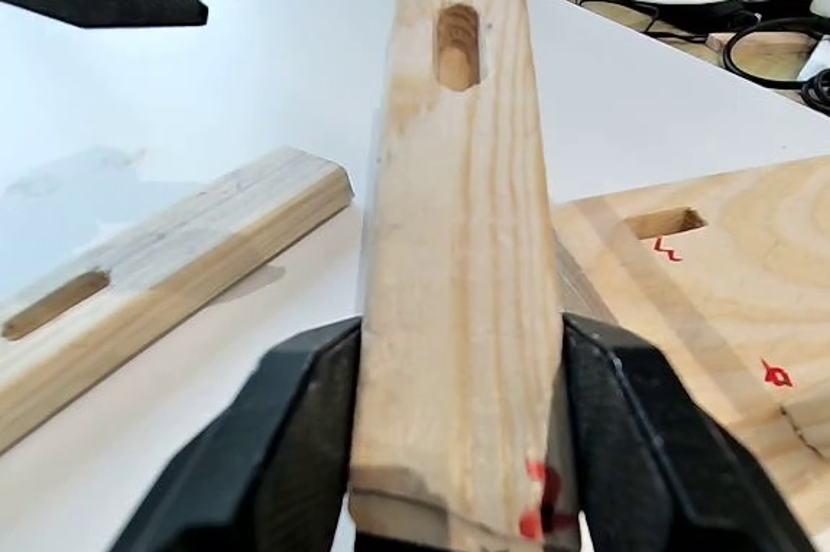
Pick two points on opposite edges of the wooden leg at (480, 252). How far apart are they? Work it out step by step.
True span ≈ 4.2 cm
Opposite edges: (366, 252), (554, 252)
Span in pixels = 554 - 366 = 188 px
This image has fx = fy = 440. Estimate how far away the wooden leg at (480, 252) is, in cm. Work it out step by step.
Depth = focal length * true span / span in pixels = 440 * 4.2 / 188 = 9.8 cm
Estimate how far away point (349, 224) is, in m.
0.198
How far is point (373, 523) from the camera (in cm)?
7.3
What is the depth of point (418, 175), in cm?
10.6
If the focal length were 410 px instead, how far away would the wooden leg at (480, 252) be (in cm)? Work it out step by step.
Depth = focal length * true span / span in pixels = 410 * 4.2 / 188 = 9.2 cm
